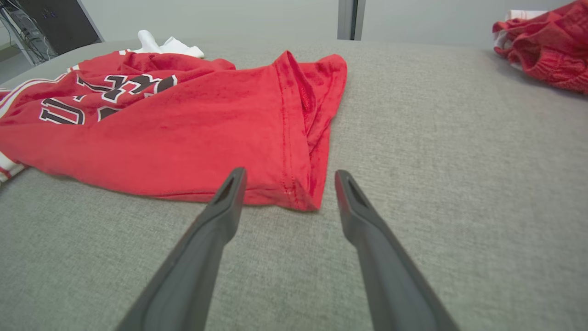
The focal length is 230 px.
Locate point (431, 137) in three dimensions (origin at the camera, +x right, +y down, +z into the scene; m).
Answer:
(0.105, -0.019, 0.168)

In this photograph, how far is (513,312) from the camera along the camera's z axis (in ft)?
0.32

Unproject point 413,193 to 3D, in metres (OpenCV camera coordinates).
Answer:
(0.075, 0.020, 0.138)

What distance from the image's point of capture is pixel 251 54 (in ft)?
1.00

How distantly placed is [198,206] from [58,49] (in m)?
2.29

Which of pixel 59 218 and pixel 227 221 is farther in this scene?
pixel 59 218

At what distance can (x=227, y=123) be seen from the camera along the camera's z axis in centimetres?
17.9

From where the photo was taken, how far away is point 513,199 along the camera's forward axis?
0.429ft

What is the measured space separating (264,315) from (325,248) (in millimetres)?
44

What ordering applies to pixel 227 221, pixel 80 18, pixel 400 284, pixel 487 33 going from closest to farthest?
pixel 400 284, pixel 227 221, pixel 487 33, pixel 80 18

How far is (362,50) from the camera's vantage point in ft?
0.98

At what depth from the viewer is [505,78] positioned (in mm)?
222

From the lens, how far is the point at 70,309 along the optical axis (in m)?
0.12

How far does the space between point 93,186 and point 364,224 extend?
20.3cm

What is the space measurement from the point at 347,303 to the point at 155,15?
1.00 metres

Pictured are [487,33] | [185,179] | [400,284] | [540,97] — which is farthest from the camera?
[487,33]

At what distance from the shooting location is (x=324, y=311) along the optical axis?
0.11 m

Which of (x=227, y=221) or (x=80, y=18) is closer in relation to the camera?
(x=227, y=221)

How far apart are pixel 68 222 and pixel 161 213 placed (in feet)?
0.24

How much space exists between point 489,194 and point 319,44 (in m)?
0.28

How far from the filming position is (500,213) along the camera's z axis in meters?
0.13

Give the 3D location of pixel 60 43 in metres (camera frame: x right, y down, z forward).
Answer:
(-1.686, -0.858, 1.558)

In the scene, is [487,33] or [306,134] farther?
[487,33]
